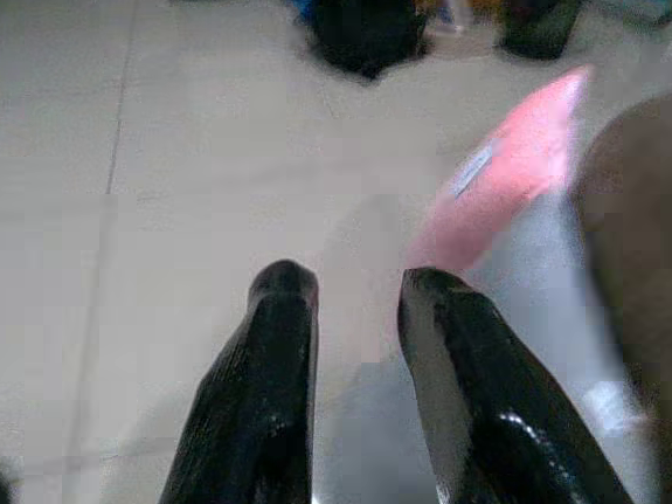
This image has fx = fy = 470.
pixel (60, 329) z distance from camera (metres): 0.778
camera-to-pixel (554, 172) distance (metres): 0.454
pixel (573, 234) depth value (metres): 0.403
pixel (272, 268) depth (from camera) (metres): 0.096
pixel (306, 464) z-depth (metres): 0.065
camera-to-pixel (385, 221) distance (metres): 0.919
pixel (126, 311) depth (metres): 0.795
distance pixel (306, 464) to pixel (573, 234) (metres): 0.398
